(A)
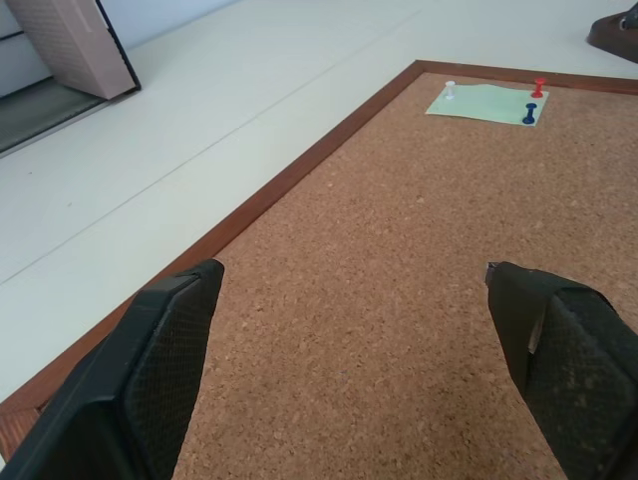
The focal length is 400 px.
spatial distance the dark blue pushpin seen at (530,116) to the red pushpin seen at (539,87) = 40 mm
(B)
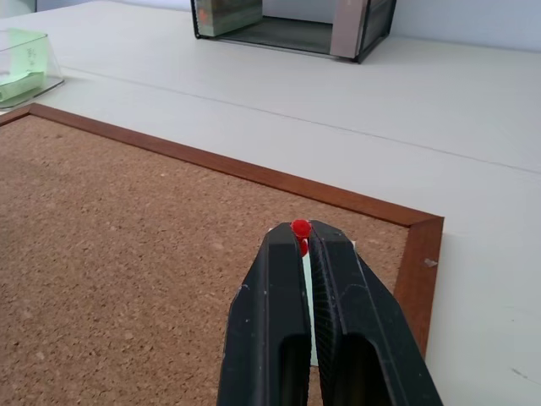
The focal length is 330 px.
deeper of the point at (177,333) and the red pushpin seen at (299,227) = the point at (177,333)
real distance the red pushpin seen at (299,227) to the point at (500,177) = 236 mm
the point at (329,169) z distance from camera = 262 mm
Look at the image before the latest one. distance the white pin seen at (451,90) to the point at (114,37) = 353 mm
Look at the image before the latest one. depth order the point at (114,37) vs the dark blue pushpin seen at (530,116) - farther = the point at (114,37)
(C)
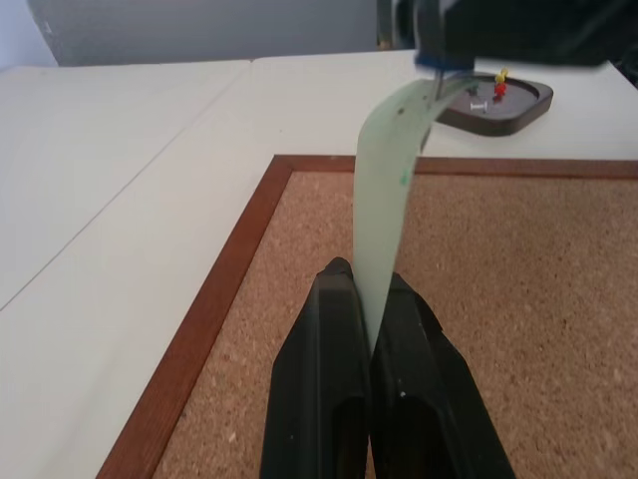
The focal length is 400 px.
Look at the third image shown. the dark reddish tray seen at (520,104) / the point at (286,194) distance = 203 mm
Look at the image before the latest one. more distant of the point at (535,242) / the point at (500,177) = the point at (500,177)
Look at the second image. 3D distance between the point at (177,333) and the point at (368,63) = 439 mm
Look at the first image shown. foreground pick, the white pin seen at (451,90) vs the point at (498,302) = the point at (498,302)
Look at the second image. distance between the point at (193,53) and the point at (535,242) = 482 mm
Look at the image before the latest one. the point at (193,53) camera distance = 505 mm
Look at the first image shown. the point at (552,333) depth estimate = 73 mm
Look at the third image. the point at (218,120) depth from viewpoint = 365 mm
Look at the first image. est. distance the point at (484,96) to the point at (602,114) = 77 mm
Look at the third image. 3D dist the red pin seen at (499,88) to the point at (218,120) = 246 mm
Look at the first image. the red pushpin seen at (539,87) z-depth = 273 mm
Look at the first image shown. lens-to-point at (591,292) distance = 73 mm
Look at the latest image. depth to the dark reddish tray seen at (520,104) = 302 mm
